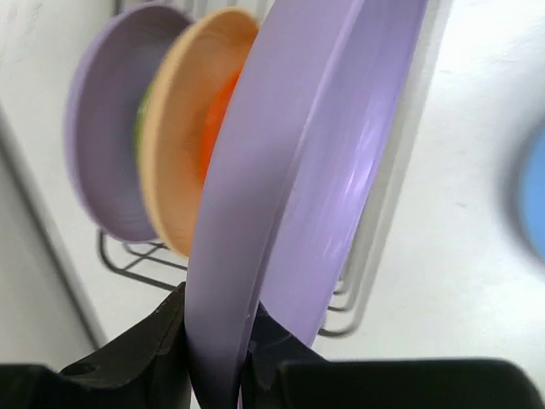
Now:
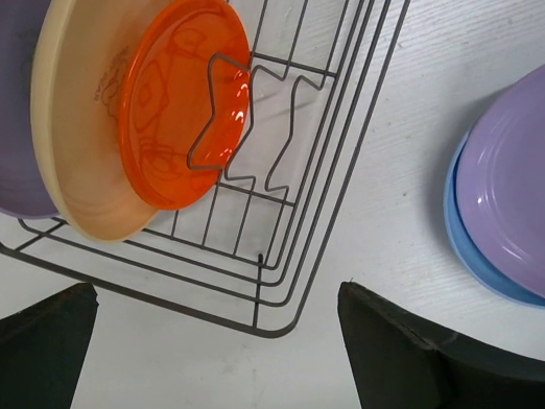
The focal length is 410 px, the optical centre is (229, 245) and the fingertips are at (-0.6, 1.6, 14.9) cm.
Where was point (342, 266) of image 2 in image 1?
[404, 274]
